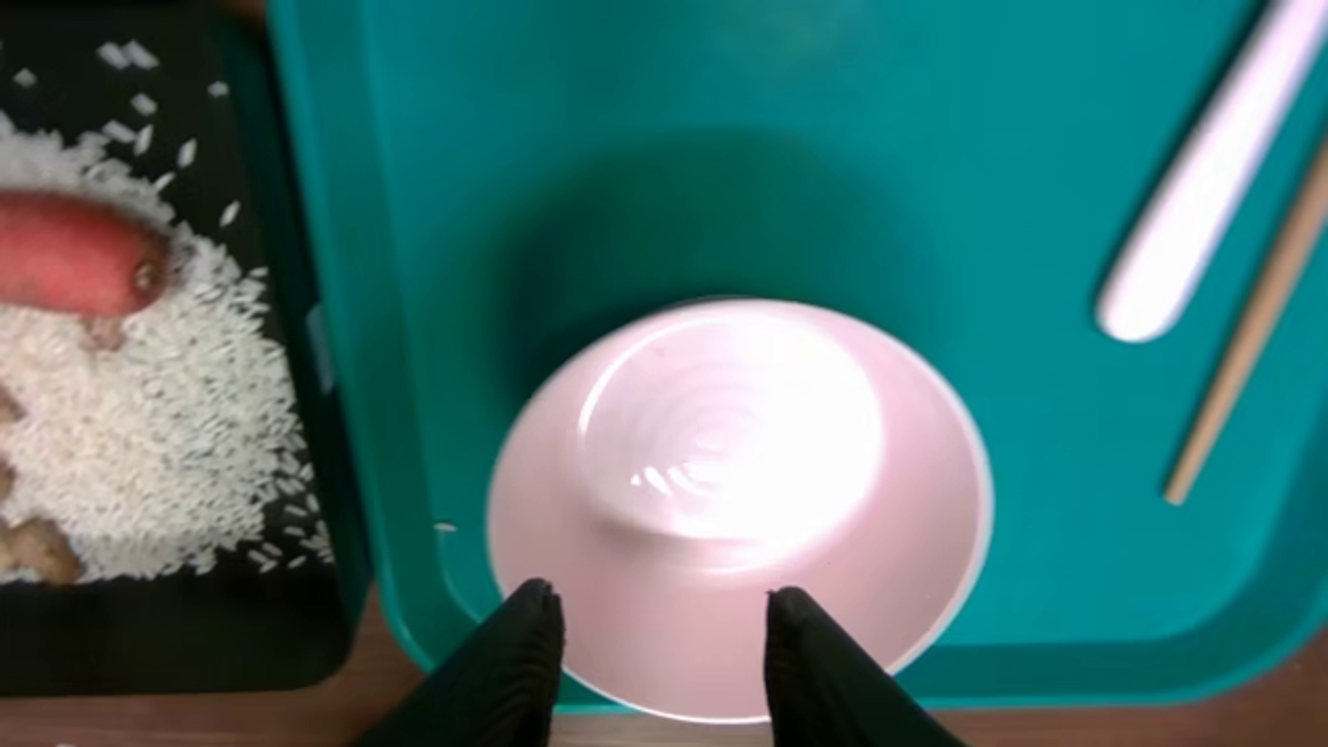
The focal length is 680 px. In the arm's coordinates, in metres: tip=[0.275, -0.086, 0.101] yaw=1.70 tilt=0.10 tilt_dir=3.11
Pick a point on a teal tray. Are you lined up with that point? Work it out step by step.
Teal tray: pixel (588, 162)
Where the gripper would land: (657, 364)
Gap right in the picture: about -0.018 m
Gap up in the picture: about 0.055 m
Picture right, in the arm's axes = (cos(yaw), sin(yaw)) = (cos(1.70), sin(1.70)) = (-0.129, 0.992)
Picture up, in the arm's axes = (-sin(yaw), cos(yaw)) = (-0.992, -0.129)
Move = gap right * picture right + gap up * picture up = -0.018 * (-0.129, 0.992) + 0.055 * (-0.992, -0.129) = (-0.052, -0.025) m
Target = tip + move = (0.275, -0.086) + (-0.052, -0.025) = (0.223, -0.111) m
Length of the move = sqrt((-0.052)^2 + (-0.025)^2) = 0.058 m
Lined up (within 0.02 m)? 0.058 >= 0.02, so no
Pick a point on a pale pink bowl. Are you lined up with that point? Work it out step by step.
Pale pink bowl: pixel (743, 457)
Where the gripper would land: (657, 364)
Gap right in the picture: about 0.026 m
Gap up in the picture: about -0.031 m
Picture right, in the arm's axes = (cos(yaw), sin(yaw)) = (cos(1.70), sin(1.70)) = (-0.129, 0.992)
Picture up, in the arm's axes = (-sin(yaw), cos(yaw)) = (-0.992, -0.129)
Move = gap right * picture right + gap up * picture up = 0.026 * (-0.129, 0.992) + (-0.031) * (-0.992, -0.129) = (0.027, 0.030) m
Target = tip + move = (0.275, -0.086) + (0.027, 0.030) = (0.302, -0.056) m
Length of the move = sqrt(0.027^2 + 0.030^2) = 0.040 m
Lined up (within 0.02 m)? 0.040 >= 0.02, so no
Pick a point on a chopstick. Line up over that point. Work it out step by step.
Chopstick: pixel (1289, 270)
Where the gripper would land: (657, 364)
Gap right in the picture: about 0.173 m
Gap up in the picture: about 0.029 m
Picture right, in the arm's axes = (cos(yaw), sin(yaw)) = (cos(1.70), sin(1.70)) = (-0.129, 0.992)
Picture up, in the arm's axes = (-sin(yaw), cos(yaw)) = (-0.992, -0.129)
Move = gap right * picture right + gap up * picture up = 0.173 * (-0.129, 0.992) + 0.029 * (-0.992, -0.129) = (-0.051, 0.168) m
Target = tip + move = (0.275, -0.086) + (-0.051, 0.168) = (0.224, 0.082) m
Length of the move = sqrt((-0.051)^2 + 0.168^2) = 0.176 m
Lined up to begin with (within 0.02 m)? 0.176 >= 0.02, so no
